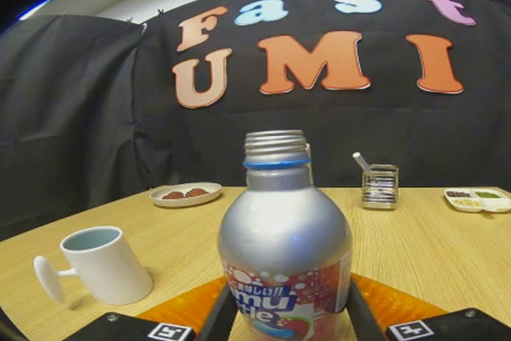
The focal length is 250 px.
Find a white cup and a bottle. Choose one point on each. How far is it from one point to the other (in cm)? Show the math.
White cup: pixel (100, 264), depth ≈ 17.1 cm
Bottle: pixel (285, 250), depth ≈ 9.7 cm
Gap across the image ≈ 17.1 cm
Depth gap = 17.1 - 9.7 = 7.4 cm
Straight-line distance = √(gap across the image² + depth gap²) = √(17.1² + 7.4²) = 18.6 cm
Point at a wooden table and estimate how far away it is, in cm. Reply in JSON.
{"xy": [476, 258], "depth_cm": 25.0}
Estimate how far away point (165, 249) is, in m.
0.36
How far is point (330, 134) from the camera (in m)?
0.83
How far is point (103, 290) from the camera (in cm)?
17.7
